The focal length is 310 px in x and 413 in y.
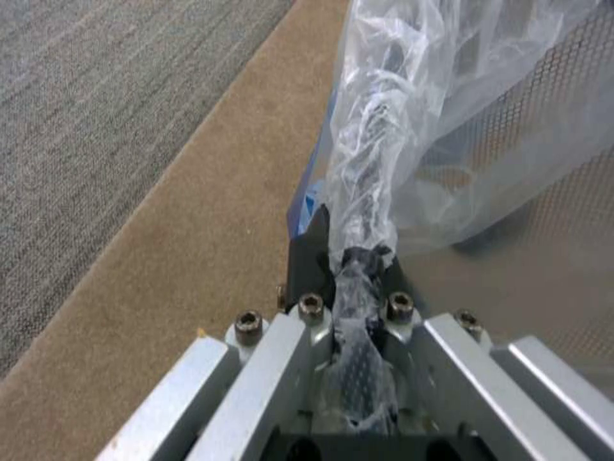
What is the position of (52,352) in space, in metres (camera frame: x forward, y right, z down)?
(0.344, -0.289, 0.101)

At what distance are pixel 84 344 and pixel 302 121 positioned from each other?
0.423 meters

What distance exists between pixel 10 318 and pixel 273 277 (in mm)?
309

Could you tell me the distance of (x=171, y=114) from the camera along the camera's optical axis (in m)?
0.524

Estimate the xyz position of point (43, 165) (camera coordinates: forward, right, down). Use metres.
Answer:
(0.436, -0.379, -0.073)

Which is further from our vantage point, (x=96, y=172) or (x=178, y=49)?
(x=178, y=49)

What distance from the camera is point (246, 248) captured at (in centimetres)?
45.2

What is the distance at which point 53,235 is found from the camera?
1.311 feet

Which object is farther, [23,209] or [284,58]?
[284,58]

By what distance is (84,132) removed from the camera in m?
0.473

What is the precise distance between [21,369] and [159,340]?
0.139 meters

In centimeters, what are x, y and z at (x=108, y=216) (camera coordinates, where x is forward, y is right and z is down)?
(42.7, -27.9, -1.7)

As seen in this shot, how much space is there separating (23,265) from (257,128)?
358mm

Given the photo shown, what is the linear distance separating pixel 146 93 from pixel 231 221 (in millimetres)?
246

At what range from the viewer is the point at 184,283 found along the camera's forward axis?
0.410 meters

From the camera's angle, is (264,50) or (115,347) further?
(264,50)

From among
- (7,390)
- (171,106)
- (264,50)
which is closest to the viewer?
(7,390)

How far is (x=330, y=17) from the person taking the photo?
2.467ft

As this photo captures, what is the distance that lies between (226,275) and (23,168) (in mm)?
307

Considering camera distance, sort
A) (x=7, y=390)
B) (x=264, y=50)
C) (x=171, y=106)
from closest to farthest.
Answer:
1. (x=7, y=390)
2. (x=171, y=106)
3. (x=264, y=50)

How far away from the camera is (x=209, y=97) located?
0.559 meters

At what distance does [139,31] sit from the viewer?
588mm

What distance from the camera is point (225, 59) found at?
0.609 metres
